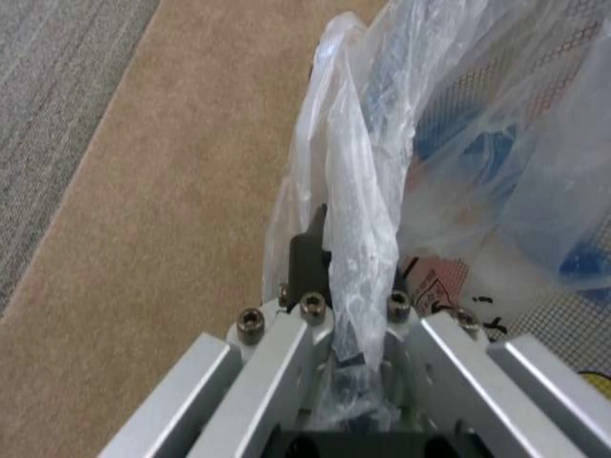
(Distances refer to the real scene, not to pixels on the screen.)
- how far is it the point at 242,102 to the point at 197,34
Round it. Tell me briefly.
- About 6 inches apart.
- Distance between the point at 74,439 and the point at 174,256 please
Round it. Tell me briefly.
- Just about 8 inches.
- From the camera's point of view, which is nearer: the point at 233,160 or the point at 197,34? Tell me briefly.
- The point at 233,160, by the look of it.
- Measure the straight-line distance from the point at 233,160 to the point at 16,317. Round it. Answer in a sentence.
- It's about 13 inches.
- Camera distance of the point at 242,102? Round it. Tell me briefly.
- 22 inches.
- Camera-to-point at 198,109 range? Round it. Tell me briefly.
- Approximately 21 inches.
